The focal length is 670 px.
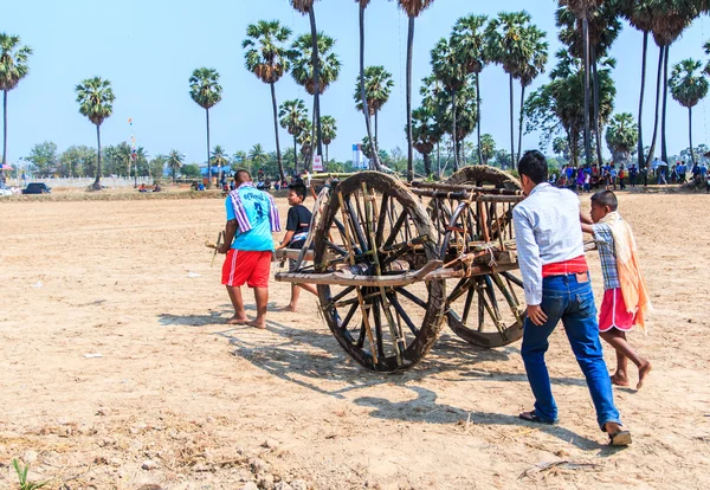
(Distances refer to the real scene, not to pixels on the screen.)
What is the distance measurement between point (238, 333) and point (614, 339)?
3999mm

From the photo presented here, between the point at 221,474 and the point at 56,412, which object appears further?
the point at 56,412

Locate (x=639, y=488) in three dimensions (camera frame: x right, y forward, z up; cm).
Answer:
(154, 362, -131)

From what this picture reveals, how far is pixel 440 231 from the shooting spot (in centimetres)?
693

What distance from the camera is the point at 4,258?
14.0 m

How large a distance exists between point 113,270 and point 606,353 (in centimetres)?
889

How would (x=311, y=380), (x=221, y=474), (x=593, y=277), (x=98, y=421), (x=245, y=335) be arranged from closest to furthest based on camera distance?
(x=221, y=474)
(x=98, y=421)
(x=311, y=380)
(x=245, y=335)
(x=593, y=277)

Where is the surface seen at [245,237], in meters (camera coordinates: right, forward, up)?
(-1.23, 7.56, 0.09)

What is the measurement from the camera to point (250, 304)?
30.8ft

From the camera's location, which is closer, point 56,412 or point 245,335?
point 56,412

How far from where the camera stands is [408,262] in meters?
6.16

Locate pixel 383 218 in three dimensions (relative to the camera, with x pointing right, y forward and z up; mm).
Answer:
(241, 5594, 222)

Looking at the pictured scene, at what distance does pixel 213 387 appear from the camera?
550 cm

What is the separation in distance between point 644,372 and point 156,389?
12.5 ft

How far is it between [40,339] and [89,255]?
7633 mm

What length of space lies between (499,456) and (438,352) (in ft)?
8.21

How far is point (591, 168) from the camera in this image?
32.9 m

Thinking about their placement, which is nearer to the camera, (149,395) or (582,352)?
(582,352)

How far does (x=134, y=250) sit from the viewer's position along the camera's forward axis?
1495cm

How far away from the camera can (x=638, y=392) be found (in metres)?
5.15

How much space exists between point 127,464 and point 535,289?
2701mm

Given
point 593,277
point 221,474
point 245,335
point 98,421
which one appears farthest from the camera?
point 593,277

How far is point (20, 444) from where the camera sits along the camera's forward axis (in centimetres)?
429
